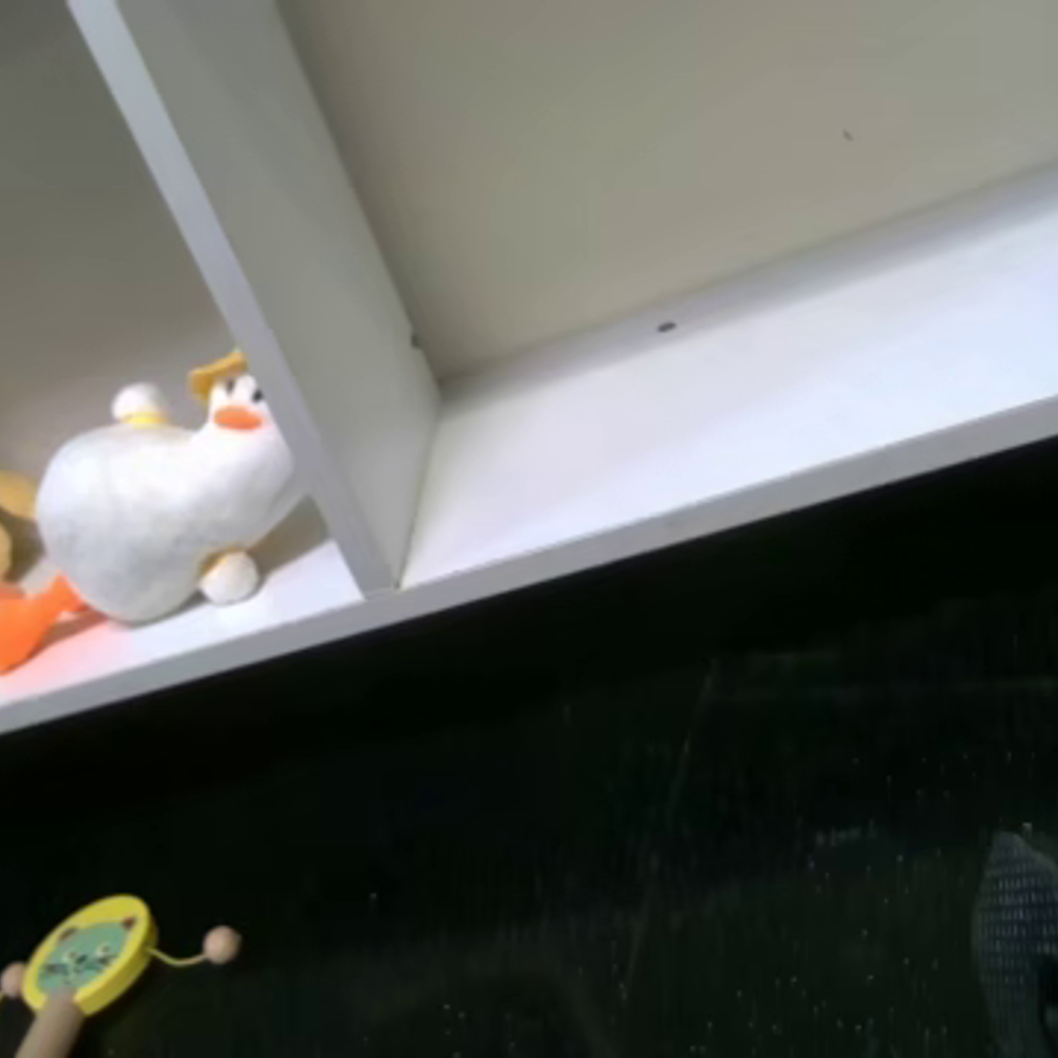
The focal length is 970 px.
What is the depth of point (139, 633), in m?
0.37
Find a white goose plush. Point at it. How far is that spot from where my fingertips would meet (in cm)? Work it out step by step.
Where the fingertips would meet: pixel (412, 879), depth ~ 9.7 cm
White goose plush: pixel (163, 498), depth ~ 34.5 cm
Forward = object depth - fingertip depth = 34.5 - 9.7 = 24.8 cm
Right of the fingertips ~ -8.8 cm
Down from the fingertips ~ -4.9 cm
Distance = sqrt(forward**2 + right**2 + down**2) = sqrt(24.8**2 + (-8.8)**2 + (-4.9)**2) = 26.8 cm
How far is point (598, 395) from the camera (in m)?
0.40
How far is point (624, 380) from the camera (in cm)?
39.7
